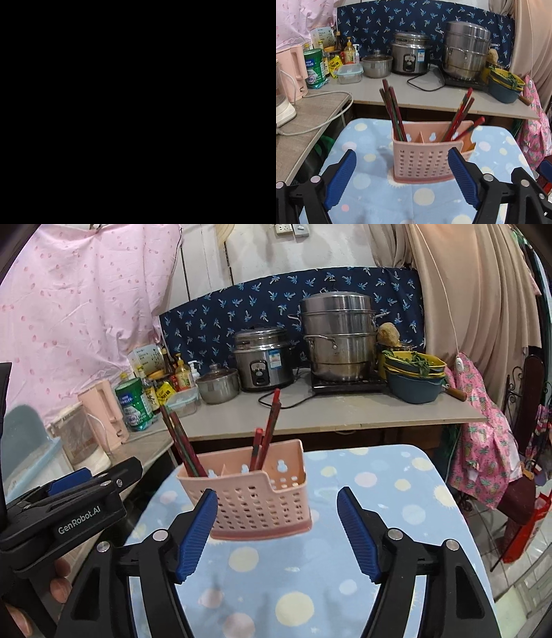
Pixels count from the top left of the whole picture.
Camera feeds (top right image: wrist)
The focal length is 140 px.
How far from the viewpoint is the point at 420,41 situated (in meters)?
0.746

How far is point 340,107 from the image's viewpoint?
1.576 ft

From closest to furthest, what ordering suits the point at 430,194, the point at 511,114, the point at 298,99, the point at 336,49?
1. the point at 430,194
2. the point at 298,99
3. the point at 511,114
4. the point at 336,49

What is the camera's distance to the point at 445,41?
71.5cm

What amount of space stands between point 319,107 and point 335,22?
0.874 meters

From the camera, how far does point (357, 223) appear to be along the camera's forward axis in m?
0.216

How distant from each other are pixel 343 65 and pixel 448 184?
83.8 cm

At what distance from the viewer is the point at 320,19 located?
2.219 ft

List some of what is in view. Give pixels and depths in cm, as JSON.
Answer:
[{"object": "blue spotted cloth", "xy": [423, 221], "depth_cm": 24.0}, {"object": "green tin", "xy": [315, 68], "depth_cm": 57.4}, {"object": "stacked steel steamer pot", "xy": [466, 49], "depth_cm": 64.5}, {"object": "counter", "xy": [423, 97], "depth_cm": 63.7}, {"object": "pink kettle", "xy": [292, 72], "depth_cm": 40.8}, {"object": "pink perforated caddy", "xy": [423, 159], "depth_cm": 27.7}]

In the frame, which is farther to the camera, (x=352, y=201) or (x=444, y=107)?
(x=444, y=107)

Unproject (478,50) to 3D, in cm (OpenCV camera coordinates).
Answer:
(34.8, -32.2, 64.1)

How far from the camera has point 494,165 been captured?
375mm

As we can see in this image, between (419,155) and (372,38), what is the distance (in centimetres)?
103.0

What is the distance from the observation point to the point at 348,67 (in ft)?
2.438

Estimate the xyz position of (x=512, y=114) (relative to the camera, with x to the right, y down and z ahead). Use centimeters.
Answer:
(51.5, 1.2, 60.4)

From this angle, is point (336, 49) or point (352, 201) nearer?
point (352, 201)

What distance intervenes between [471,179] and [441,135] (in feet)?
0.846

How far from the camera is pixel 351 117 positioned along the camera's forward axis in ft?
2.357
